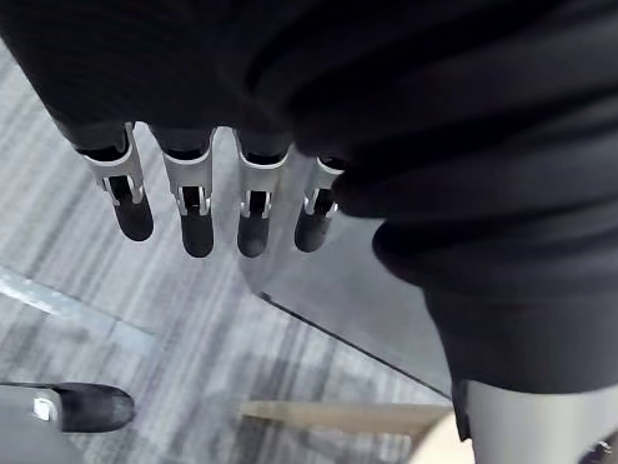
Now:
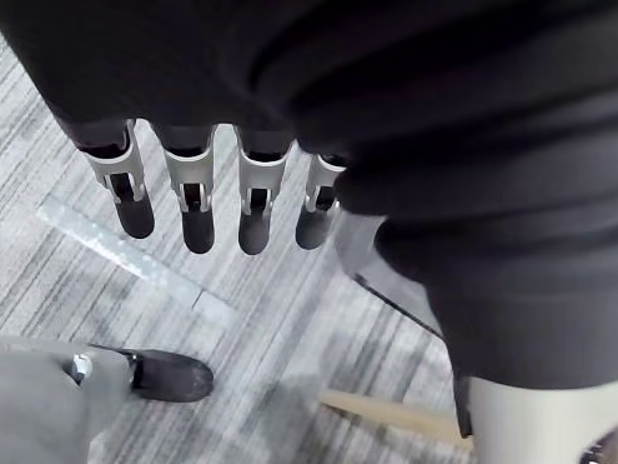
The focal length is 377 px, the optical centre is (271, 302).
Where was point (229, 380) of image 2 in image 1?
[151, 405]
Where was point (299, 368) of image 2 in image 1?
[219, 384]
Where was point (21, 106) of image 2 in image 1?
out of view
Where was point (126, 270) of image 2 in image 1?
[35, 308]
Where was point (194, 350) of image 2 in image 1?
[112, 379]
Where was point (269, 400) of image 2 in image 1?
[193, 419]
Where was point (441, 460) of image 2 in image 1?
[362, 455]
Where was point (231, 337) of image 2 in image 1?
[150, 362]
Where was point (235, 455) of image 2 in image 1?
out of view
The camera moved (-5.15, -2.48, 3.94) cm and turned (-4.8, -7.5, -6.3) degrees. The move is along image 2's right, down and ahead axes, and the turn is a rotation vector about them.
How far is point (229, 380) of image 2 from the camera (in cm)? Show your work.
In image 1: (151, 405)
Lens distortion: small
With the camera's turn undone = (151, 405) rotated by (4.8, 7.5, 6.3) degrees = (197, 359)
Parallax in x = 197 − 229 = -32 px
Pixels from centre = 197 − 271 = -74 px
Depth = (focal length × move right − pixels from centre × move ahead) ÷ parallax = (377 × (-5.15) − (-74) × 3.94) ÷ (-32) = (-1941.55 − (-291.56)) ÷ (-32) = -1649.99 ÷ (-32) = 51.6 cm
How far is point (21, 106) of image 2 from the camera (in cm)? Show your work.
In image 1: out of view, so can't triangulate
Depth ≈ 50.7 cm
